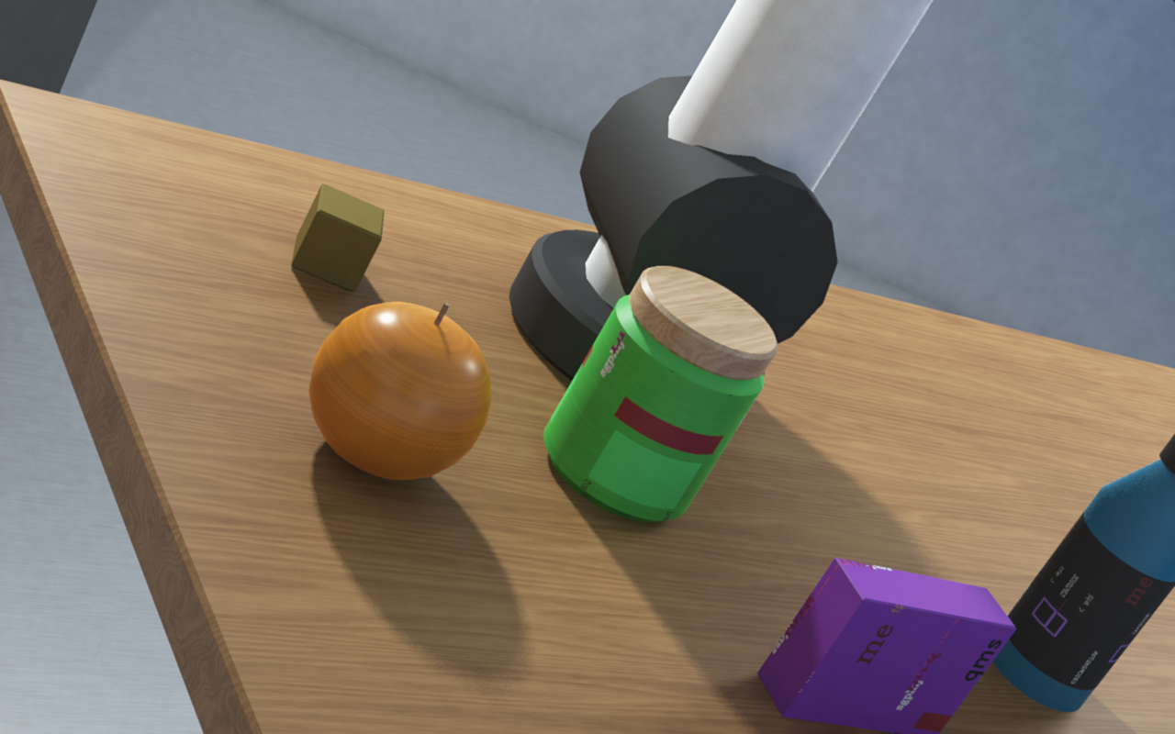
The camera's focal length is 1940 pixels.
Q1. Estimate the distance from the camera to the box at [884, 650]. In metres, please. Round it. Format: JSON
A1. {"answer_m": 0.8}

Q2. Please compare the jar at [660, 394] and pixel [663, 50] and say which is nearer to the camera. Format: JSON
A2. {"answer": "jar at [660, 394]"}

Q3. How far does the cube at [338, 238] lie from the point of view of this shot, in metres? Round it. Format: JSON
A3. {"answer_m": 0.9}

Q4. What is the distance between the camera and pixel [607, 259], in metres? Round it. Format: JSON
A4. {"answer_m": 1.0}

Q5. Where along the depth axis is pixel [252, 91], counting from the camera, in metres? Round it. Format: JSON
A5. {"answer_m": 3.5}

